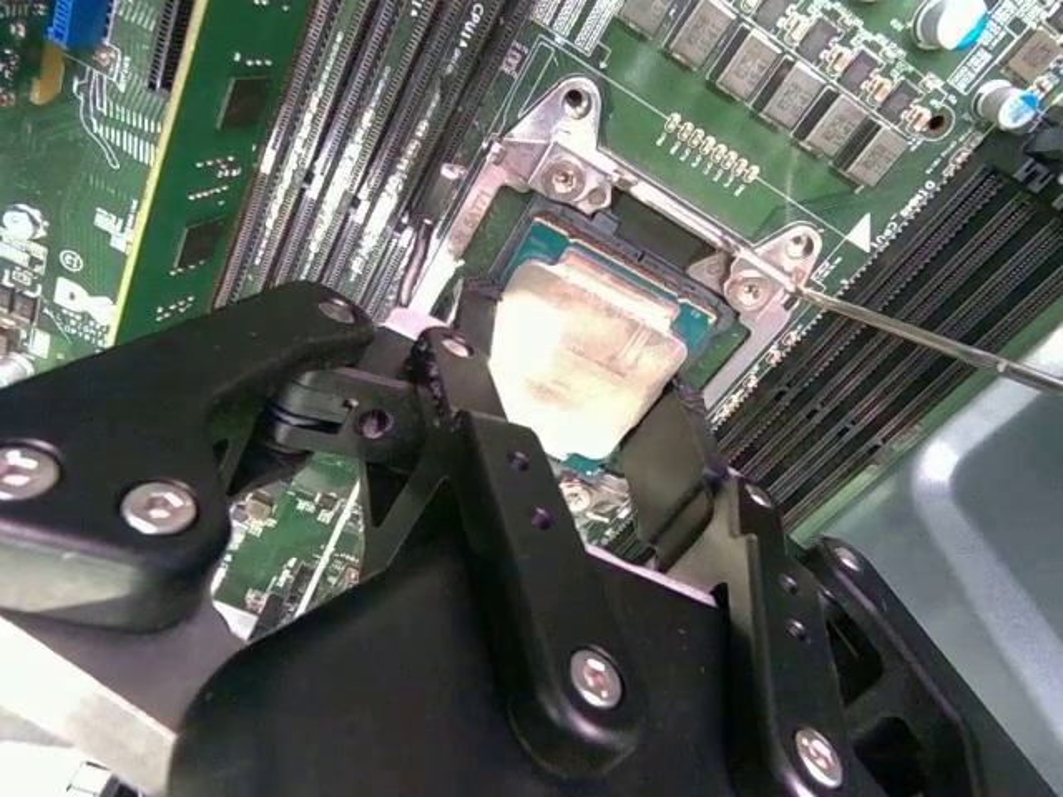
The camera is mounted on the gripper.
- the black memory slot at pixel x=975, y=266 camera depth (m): 0.138
